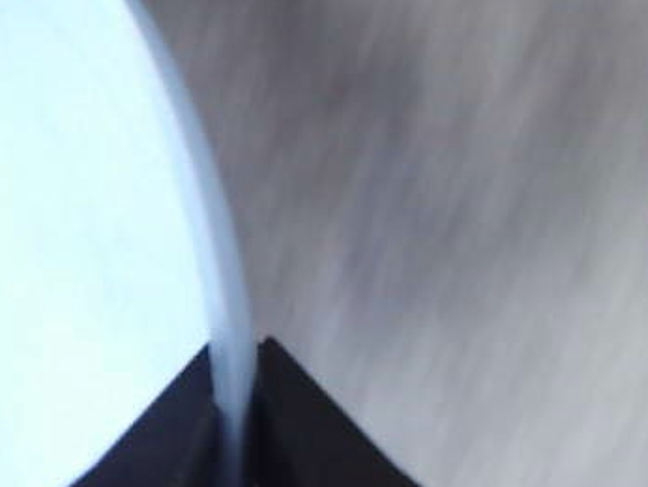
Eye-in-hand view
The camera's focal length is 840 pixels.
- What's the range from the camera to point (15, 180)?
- 15.1cm
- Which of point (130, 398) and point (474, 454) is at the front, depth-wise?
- point (130, 398)
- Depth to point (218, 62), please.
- 20.9cm
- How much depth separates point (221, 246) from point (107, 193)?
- 3.8cm
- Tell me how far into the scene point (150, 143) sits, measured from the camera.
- 12.6cm
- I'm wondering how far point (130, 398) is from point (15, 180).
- 4.5cm
